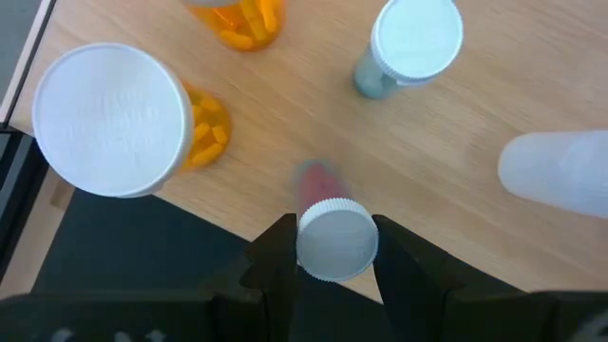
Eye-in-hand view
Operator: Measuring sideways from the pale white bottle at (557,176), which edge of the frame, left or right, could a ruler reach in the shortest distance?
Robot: Right
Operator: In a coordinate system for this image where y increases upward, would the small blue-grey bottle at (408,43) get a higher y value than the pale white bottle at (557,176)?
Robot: Yes
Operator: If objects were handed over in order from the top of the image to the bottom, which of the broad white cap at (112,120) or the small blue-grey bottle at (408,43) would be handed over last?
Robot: The broad white cap
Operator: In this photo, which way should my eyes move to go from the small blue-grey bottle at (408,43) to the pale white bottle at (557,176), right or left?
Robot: Right
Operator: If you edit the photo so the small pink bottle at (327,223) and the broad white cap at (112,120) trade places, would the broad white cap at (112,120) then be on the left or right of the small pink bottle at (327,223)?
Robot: Right
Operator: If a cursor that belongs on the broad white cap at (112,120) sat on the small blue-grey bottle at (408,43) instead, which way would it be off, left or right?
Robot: Right
